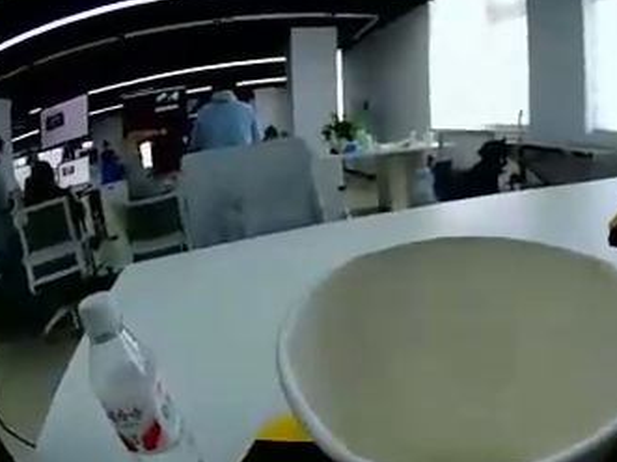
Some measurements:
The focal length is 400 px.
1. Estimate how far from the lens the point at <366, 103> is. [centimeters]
Around 615.9 cm.
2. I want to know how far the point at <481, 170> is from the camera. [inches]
Estimated at 98.5 in.
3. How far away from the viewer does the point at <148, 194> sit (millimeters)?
Somewhere near 2082 mm.
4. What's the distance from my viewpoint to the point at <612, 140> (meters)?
Maybe 2.066 m.
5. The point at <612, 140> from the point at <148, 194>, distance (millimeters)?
roughly 2981 mm
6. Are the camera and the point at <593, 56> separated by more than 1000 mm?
yes
